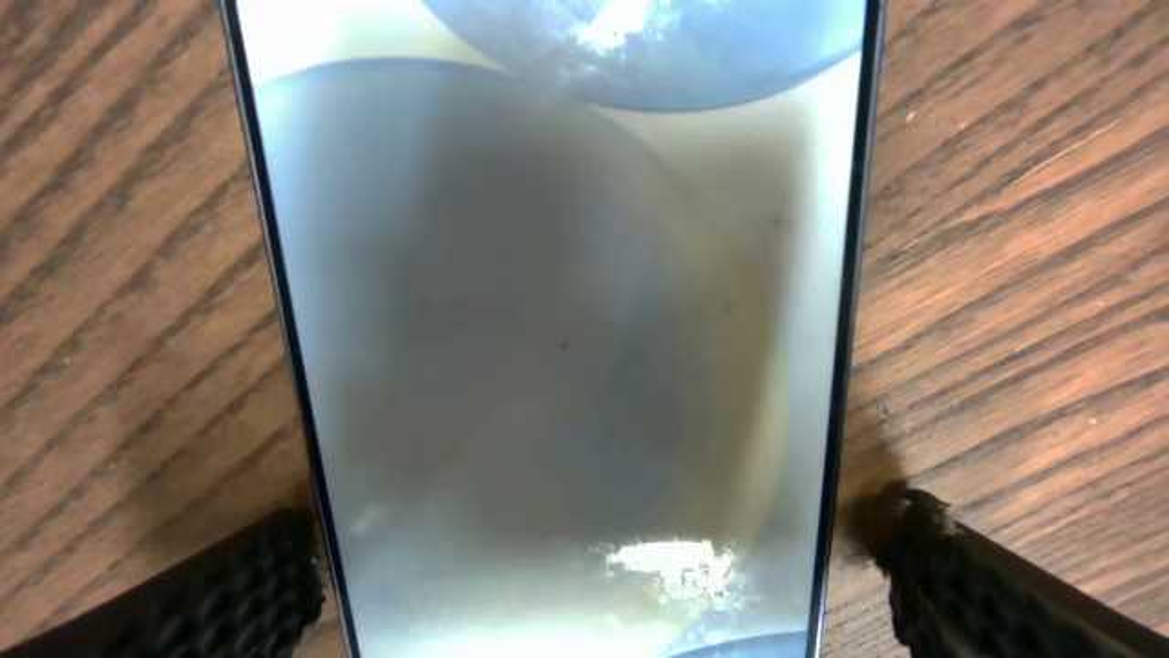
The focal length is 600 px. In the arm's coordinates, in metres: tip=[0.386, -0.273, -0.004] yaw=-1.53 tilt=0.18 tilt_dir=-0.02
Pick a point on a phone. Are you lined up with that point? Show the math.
Phone: pixel (561, 174)
Spot straight below the gripper: (580, 539)
Offset right in the image: about -0.003 m
Offset up in the image: about 0.057 m
Image right, in the arm's axes = (cos(yaw), sin(yaw)) = (cos(-1.53), sin(-1.53)) = (0.041, -0.999)
Image up, in the arm's axes = (-sin(yaw), cos(yaw)) = (0.999, 0.041)
Move = offset right * image right + offset up * image up = -0.003 * (0.041, -0.999) + 0.057 * (0.999, 0.041) = (0.057, 0.005) m
New position = tip + move = (0.386, -0.273) + (0.057, 0.005) = (0.443, -0.268) m
Distance to move = sqrt(0.057^2 + 0.005^2) = 0.057 m
Lined up (within 0.02 m)? 0.057 >= 0.02, so no
